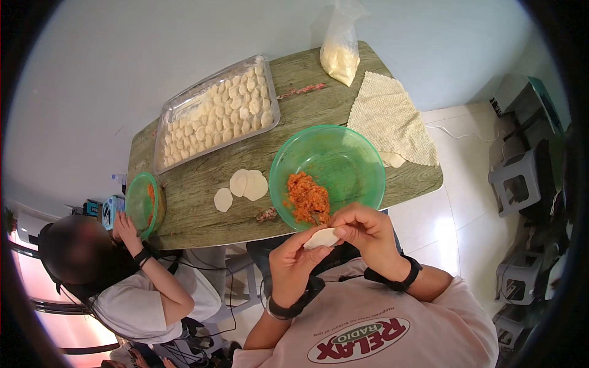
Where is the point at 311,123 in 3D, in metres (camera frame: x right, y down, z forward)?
(0.056, -0.144, 0.494)

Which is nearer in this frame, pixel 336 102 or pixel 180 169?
pixel 336 102

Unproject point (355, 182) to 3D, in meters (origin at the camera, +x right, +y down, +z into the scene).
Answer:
(0.150, 0.015, 0.423)

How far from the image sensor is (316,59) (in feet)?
1.828

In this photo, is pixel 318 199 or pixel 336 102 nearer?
pixel 318 199

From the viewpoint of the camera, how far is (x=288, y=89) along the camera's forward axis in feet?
1.786

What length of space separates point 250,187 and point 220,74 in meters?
0.476

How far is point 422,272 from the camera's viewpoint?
0.219m

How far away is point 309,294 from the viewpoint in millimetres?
273

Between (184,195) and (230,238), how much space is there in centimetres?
22.2

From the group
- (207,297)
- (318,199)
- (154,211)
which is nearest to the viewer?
(318,199)

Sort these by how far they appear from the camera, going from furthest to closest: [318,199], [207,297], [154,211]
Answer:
[207,297], [154,211], [318,199]

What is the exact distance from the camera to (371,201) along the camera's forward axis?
0.352 m

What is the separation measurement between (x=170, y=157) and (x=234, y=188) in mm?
289

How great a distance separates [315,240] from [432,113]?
145.6 cm

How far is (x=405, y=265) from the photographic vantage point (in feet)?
0.704

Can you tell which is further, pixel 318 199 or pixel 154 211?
pixel 154 211

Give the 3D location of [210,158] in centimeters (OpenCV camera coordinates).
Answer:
(-24.4, -5.5, 53.8)

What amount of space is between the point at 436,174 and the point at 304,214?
1.165 feet

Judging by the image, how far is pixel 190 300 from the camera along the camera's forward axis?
0.401m

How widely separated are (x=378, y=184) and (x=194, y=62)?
788mm

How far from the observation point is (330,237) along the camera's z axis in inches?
9.74

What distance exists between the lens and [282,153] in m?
0.407
